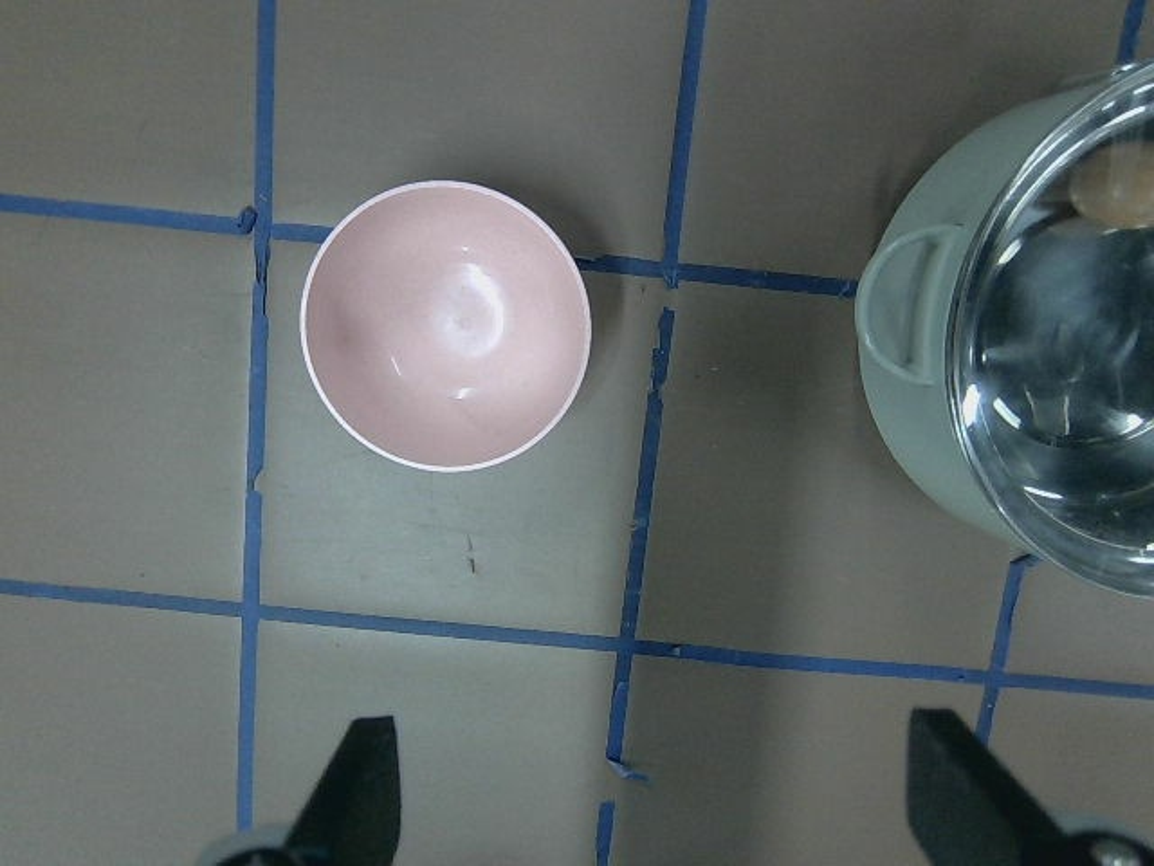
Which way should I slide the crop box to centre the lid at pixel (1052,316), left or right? right
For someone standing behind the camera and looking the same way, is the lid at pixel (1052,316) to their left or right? right
